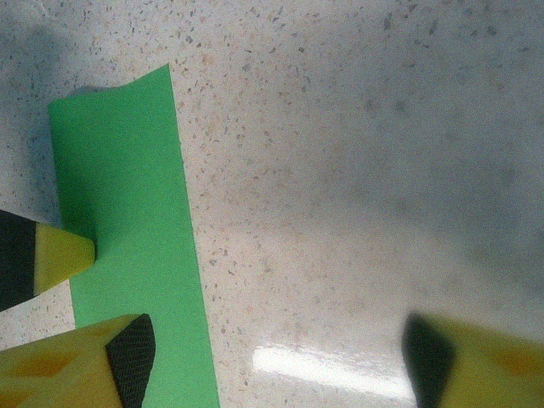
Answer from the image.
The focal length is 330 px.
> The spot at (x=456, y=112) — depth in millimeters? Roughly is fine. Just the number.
113
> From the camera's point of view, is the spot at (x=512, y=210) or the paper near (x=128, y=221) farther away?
paper near (x=128, y=221)
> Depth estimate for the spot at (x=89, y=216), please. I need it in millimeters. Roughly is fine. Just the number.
217
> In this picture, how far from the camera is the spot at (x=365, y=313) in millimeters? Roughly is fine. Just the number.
132
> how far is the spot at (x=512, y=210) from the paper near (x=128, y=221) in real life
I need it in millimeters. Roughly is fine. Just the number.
188
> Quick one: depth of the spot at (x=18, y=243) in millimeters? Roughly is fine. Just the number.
154
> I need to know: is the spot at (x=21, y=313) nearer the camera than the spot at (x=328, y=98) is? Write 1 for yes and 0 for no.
0
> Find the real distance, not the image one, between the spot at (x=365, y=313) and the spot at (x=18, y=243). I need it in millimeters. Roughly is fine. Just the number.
160
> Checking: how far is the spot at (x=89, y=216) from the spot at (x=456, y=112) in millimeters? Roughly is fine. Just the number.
214
